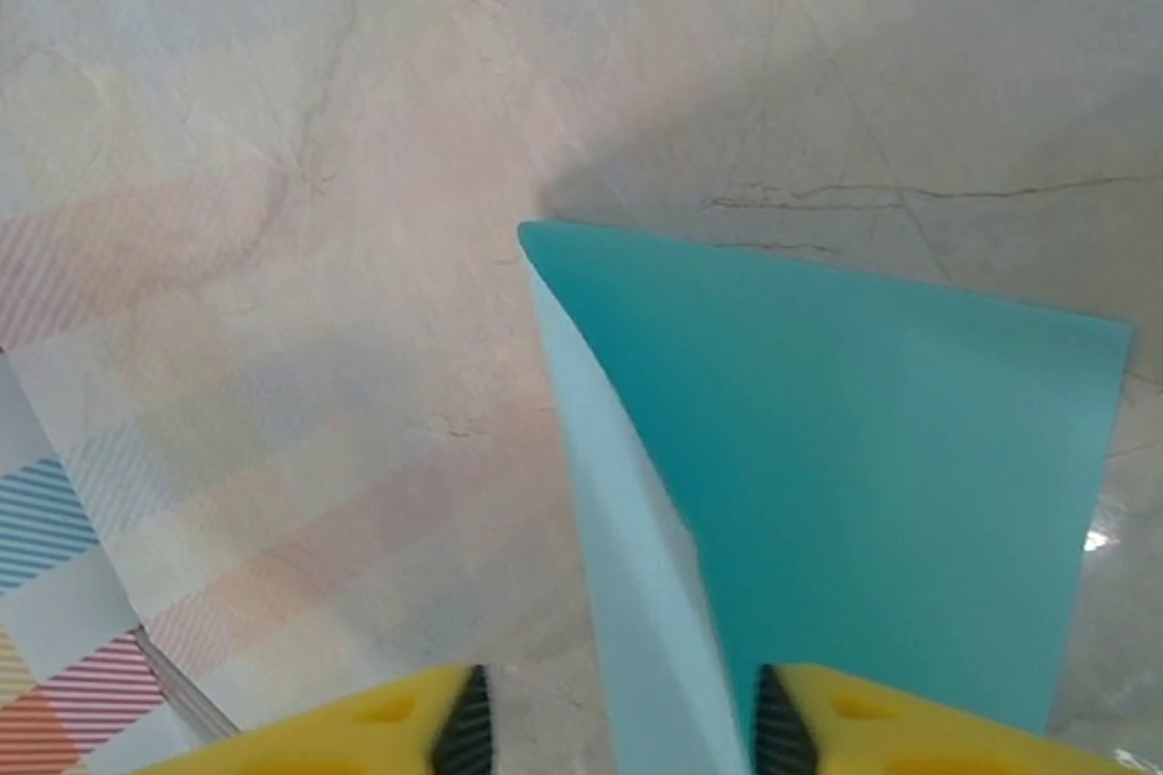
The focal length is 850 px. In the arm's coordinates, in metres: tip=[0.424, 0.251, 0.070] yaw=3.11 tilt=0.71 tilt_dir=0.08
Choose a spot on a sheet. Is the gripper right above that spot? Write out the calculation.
Sheet: pixel (879, 447)
Going straight down, the gripper lands at: (859, 475)
Offset right in the image ≈ 0.002 m
Offset up in the image ≈ 0.007 m
Image right, in the arm's axes = (cos(yaw), sin(yaw)) = (cos(3.11), sin(3.11)) = (-1.000, 0.032)
Image up, in the arm's axes = (-sin(yaw), cos(yaw)) = (-0.032, -1.000)
Move = offset right × image right + offset up × image up = 0.002 × (-1.000, 0.032) + 0.007 × (-0.032, -1.000) = (-0.002, -0.007) m
Target = tip + move = (0.424, 0.251) + (-0.002, -0.007) = (0.422, 0.244) m
Distance to move = √((-0.002)² + (-0.007)²) = 0.007 m
Lined up (within 0.02 m)? 0.007 < 0.02, so yes
